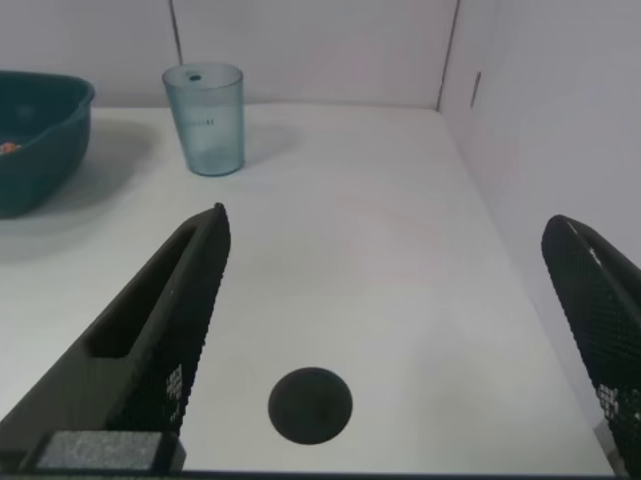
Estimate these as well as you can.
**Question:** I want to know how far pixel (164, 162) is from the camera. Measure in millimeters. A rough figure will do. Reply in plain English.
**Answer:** Maybe 551 mm.

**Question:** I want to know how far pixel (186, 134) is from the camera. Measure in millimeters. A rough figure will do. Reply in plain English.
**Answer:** Maybe 492 mm.

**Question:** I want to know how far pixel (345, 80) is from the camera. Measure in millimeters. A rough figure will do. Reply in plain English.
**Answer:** Maybe 673 mm.

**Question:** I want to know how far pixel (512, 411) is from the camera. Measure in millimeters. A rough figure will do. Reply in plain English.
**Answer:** Maybe 296 mm.

